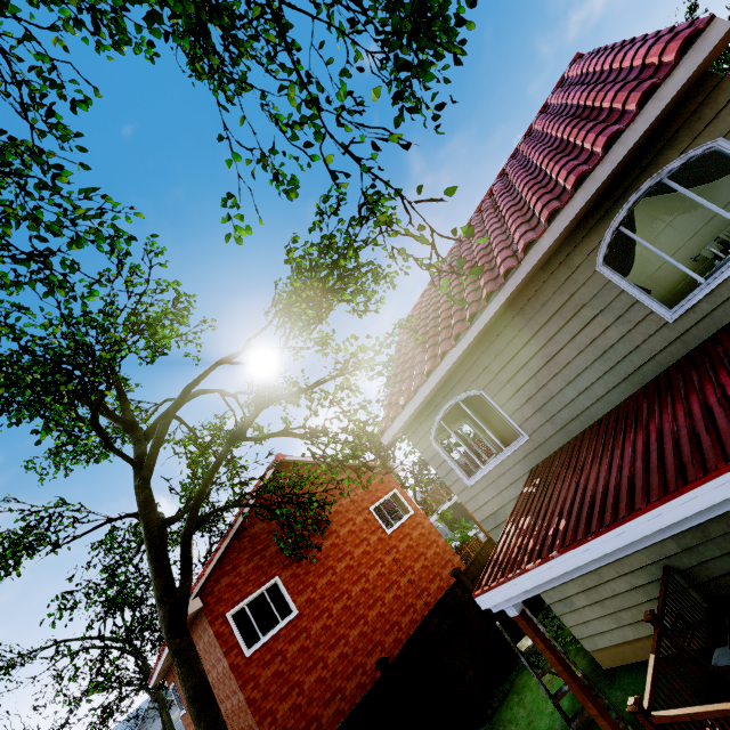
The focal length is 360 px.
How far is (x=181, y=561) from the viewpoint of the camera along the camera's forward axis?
9.59 metres

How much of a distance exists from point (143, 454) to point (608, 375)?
1269 centimetres

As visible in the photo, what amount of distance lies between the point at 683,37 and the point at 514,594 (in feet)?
22.8

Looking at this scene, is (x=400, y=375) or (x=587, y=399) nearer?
(x=587, y=399)

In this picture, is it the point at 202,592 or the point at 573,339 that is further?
the point at 202,592

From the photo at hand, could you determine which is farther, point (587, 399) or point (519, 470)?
point (519, 470)

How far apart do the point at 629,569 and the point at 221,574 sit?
11902 mm

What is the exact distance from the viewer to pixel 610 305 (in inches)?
229

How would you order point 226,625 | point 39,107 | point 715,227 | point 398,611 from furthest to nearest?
point 398,611
point 226,625
point 715,227
point 39,107

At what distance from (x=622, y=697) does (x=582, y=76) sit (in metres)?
11.6

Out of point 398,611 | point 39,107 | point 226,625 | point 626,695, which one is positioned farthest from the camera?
point 398,611

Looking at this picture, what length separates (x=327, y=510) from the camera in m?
15.9

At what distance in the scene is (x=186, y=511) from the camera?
435 inches

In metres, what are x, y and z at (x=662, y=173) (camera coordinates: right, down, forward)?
(4.15, -2.67, 5.09)

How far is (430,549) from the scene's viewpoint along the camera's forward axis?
16688 mm

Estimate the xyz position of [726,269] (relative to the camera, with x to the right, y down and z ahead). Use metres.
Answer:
(4.81, -1.27, 4.87)

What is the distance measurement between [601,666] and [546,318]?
23.1ft

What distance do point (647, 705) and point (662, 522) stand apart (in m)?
2.71

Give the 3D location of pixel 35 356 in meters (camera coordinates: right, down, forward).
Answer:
(-7.78, -0.20, 8.63)

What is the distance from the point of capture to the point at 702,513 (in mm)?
3113

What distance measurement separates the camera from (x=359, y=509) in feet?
54.3

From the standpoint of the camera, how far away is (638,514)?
335 centimetres

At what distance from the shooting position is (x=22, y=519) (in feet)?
35.9
